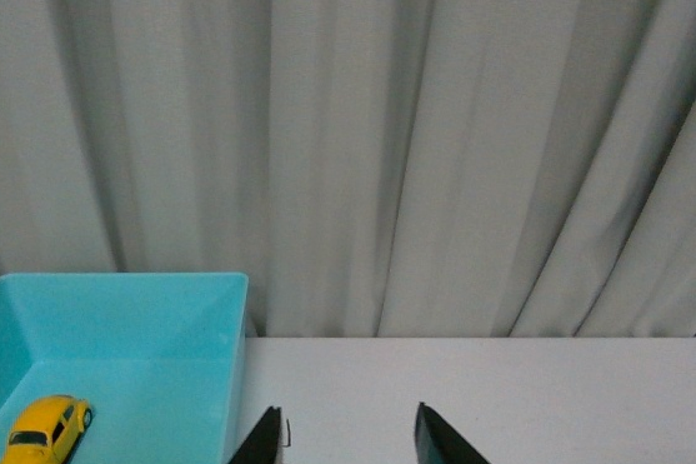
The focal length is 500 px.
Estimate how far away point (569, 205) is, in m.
0.488
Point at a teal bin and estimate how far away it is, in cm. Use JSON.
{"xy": [148, 347], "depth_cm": 51.4}
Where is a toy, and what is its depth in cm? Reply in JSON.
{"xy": [44, 435], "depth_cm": 38.4}
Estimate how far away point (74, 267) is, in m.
0.502
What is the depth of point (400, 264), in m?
0.510
